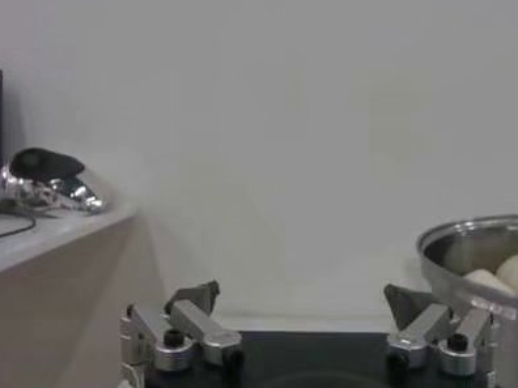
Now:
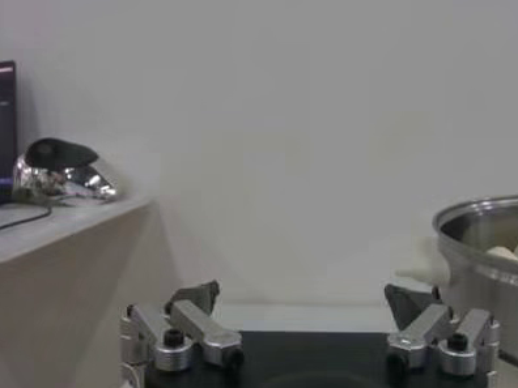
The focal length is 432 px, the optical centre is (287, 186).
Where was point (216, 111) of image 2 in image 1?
[204, 124]
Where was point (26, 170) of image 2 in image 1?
[11, 180]
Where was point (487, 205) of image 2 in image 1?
[470, 226]
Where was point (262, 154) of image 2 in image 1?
[250, 168]
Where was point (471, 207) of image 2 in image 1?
[455, 227]
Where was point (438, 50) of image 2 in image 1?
[425, 68]
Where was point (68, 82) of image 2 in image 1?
[56, 92]
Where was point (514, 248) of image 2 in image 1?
[496, 270]
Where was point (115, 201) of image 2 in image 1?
[101, 213]
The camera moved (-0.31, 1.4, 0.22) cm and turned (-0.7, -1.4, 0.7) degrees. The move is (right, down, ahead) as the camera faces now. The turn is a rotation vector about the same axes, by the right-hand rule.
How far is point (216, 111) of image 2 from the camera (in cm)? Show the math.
Match in image 1: (204, 124)
Lens distortion: small
Corrected for the turn = (204, 124) rotated by (0.7, 1.4, -0.7) degrees = (214, 120)
Shift in y = 120 - 111 = 9 px, too small to triangulate
Depth ≈ 74.2 cm
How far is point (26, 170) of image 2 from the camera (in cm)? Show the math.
Match in image 1: (11, 180)
Lens distortion: small
Corrected for the turn = (11, 180) rotated by (0.7, 1.4, -0.7) degrees = (26, 178)
Shift in y = 178 - 170 = 8 px, too small to triangulate
Depth ≈ 73.3 cm
